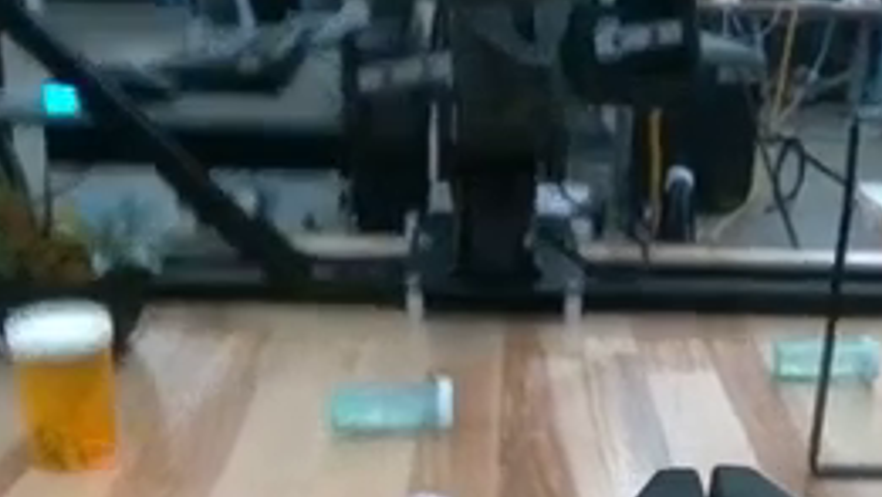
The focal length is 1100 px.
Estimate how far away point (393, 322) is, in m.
0.728
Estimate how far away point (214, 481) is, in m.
0.510
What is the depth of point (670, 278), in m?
0.797
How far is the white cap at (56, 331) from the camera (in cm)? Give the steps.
Physical size: about 4.5 cm
Edge pixels: (5, 331), (109, 331)
Apparent size = 109 - 5 = 104 px
Depth = focal length * physical size / apparent size = 1100 * 4.5 / 104 = 47.6 cm
